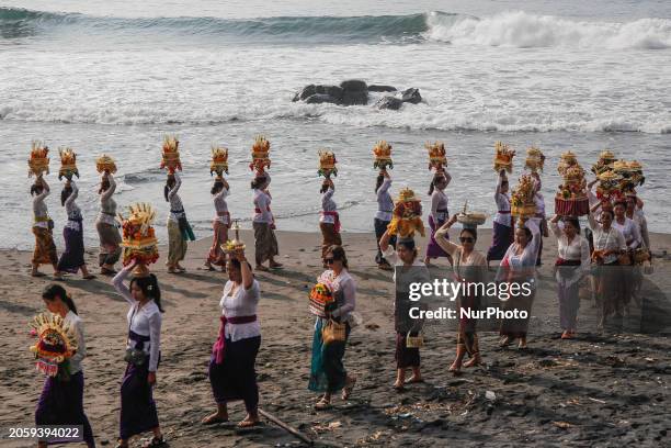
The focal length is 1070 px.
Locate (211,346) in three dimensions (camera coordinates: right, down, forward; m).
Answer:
(-1.40, 1.37, 12.05)

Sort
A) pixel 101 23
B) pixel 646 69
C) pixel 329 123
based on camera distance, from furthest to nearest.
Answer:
1. pixel 101 23
2. pixel 646 69
3. pixel 329 123

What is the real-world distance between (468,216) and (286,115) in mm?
22016

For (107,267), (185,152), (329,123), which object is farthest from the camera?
(329,123)

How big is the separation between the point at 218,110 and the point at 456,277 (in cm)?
2306

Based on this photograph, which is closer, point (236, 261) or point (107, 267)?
point (236, 261)

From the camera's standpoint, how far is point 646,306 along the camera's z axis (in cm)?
1262

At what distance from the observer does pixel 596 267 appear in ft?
40.5

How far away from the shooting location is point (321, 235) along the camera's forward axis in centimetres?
1789

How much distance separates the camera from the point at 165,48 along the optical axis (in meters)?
45.6

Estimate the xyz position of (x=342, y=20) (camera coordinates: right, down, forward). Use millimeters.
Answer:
(335, -9571, 50531)

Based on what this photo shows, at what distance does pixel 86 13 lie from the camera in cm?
5359

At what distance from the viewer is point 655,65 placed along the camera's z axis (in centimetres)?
3928

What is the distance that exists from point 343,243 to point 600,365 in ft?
24.2

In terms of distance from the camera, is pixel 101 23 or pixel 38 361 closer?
pixel 38 361

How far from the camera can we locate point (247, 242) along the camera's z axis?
1742cm

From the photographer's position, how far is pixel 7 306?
13.9 meters

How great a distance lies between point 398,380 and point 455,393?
584mm

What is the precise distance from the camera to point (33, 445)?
912 cm

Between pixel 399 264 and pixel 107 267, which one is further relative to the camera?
pixel 107 267

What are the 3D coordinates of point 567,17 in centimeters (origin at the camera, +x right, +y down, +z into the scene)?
(1076, -959, 4984)

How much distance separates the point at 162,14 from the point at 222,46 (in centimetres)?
845

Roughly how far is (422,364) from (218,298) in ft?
13.8
